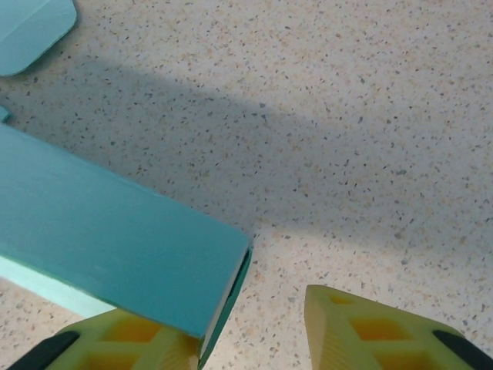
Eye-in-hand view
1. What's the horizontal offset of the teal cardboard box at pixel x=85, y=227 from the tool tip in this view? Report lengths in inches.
That's 1.6 inches to the left.
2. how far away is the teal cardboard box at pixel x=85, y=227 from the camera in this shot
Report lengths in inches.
Looks like 2.9 inches.
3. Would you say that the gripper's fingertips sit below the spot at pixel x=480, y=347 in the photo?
No.
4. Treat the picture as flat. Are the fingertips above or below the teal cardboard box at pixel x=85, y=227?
In the picture, the fingertips are below the teal cardboard box at pixel x=85, y=227.
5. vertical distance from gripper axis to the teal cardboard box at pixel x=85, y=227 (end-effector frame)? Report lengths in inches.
Roughly 1.2 inches up.
